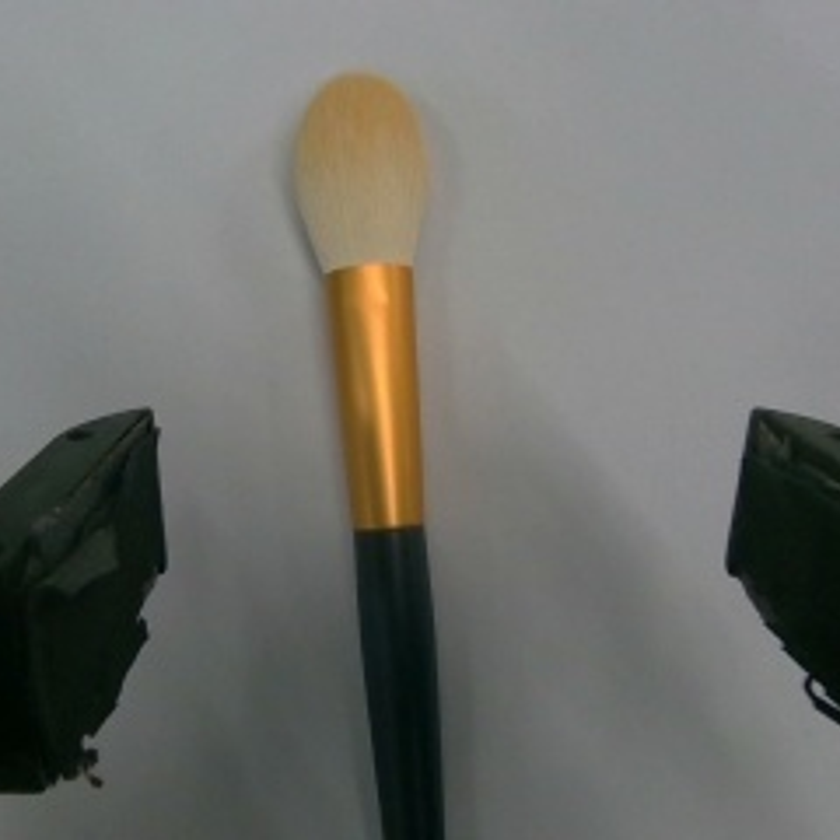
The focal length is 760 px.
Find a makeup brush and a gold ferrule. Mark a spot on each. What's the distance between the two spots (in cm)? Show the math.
Makeup brush: pixel (358, 148), depth ≈ 13.4 cm
Gold ferrule: pixel (369, 288), depth ≈ 13.1 cm
Difference in the image plane ≈ 2.5 cm
Depth difference = 13.4 - 13.1 = 0.3 cm
Straight-line distance = √(difference in the image plane² + depth difference²) = √(2.5² + 0.3²) = 2.5 cm
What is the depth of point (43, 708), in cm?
6.7
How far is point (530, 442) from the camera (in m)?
0.14
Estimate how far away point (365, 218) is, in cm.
13.4
